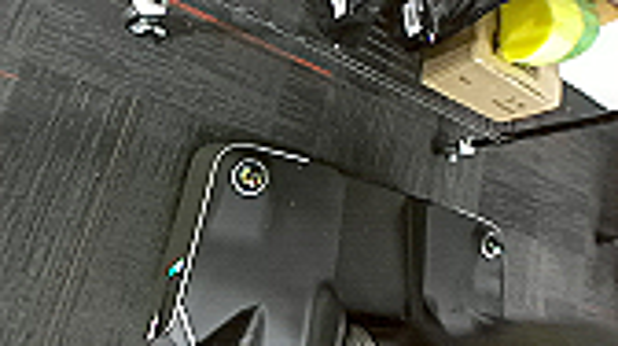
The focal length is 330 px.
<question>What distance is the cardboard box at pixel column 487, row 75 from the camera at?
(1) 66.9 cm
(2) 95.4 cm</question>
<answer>(1)</answer>
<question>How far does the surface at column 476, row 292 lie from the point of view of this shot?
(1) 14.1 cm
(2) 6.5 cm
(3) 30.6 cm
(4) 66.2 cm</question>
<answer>(4)</answer>
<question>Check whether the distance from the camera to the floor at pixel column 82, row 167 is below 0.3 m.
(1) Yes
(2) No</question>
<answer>(2)</answer>
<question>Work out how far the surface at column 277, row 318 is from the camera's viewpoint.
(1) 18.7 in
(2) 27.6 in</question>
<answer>(1)</answer>
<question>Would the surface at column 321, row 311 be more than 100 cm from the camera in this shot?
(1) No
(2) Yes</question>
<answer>(1)</answer>
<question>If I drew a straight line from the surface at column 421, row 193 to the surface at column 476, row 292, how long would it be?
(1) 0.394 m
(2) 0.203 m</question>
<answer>(1)</answer>
